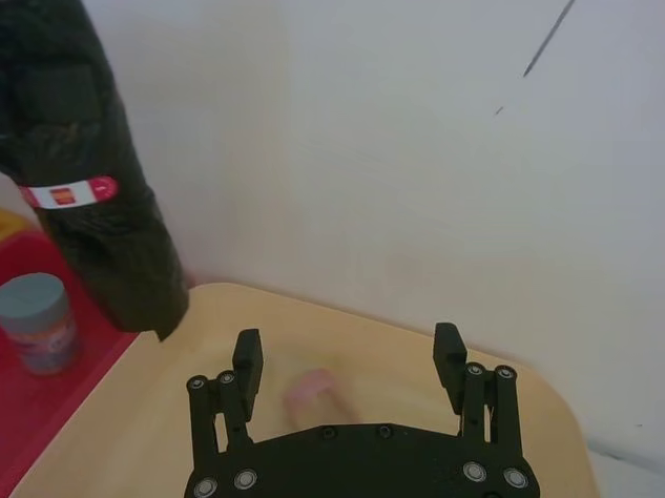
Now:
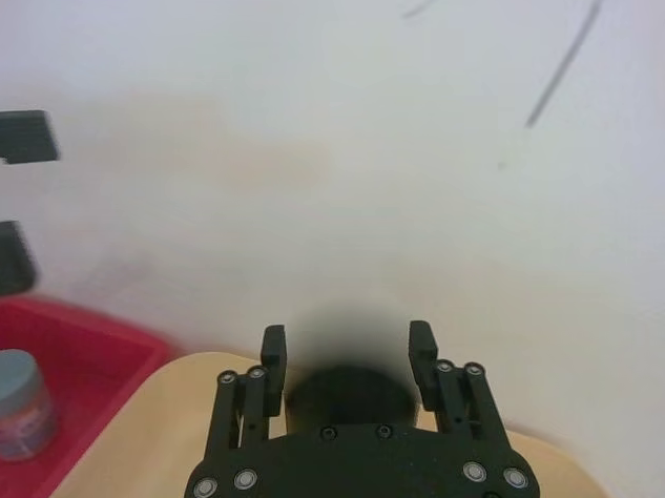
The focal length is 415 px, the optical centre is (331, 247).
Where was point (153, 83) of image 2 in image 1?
[185, 22]
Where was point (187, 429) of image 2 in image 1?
[199, 354]
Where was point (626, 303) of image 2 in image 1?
[599, 239]
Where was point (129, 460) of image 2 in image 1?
[151, 375]
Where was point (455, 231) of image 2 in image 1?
[455, 171]
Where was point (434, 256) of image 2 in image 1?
[435, 194]
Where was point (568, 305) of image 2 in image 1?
[550, 241]
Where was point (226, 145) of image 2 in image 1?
[251, 85]
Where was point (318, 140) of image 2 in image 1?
[338, 82]
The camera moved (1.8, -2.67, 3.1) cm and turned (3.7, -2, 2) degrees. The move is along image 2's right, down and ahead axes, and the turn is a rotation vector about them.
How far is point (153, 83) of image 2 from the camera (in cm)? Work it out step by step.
Match in image 1: (185, 22)
Lens distortion: small
Without the rotation = (185, 22) rotated by (-3.7, 2, -2) degrees = (198, 63)
Parallax in x = 198 - 153 = 45 px
Pixels from centre = 198 - 331 = -133 px
Depth = (focal length · move right - pixels from centre · move ahead) / parallax = (415 · 1.8 - (-133) · 3.1) / 45 = (747 - (-412.3)) / 45 = 1159.3 / 45 = 25.8 cm
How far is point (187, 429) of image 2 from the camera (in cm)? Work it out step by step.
Match in image 1: (199, 354)
Lens distortion: small
Without the rotation = (199, 354) rotated by (-3.7, 2, -2) degrees = (217, 386)
Parallax in y = 386 - 429 = -43 px
Pixels from centre = 386 - 247 = 139 px
Depth = (focal length · move down - pixels from centre · move ahead) / parallax = (415 · (-2.67) - 139 · 3.1) / (-43) = (-1108.05 - 430.9) / (-43) = -1538.95 / (-43) = 35.8 cm
